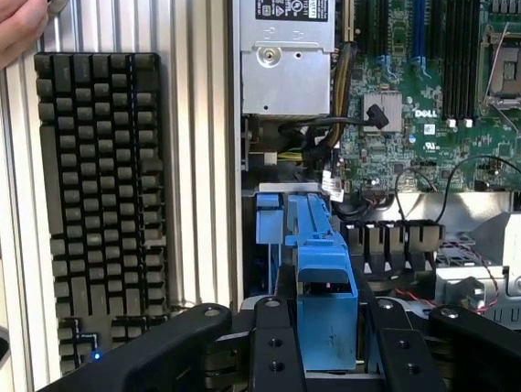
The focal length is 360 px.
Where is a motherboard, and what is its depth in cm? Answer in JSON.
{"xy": [462, 52], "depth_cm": 41.3}
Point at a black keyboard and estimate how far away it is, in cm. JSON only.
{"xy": [101, 99], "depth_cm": 37.2}
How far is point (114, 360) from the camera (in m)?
0.08
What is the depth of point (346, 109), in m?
0.33
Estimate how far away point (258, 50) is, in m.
0.25
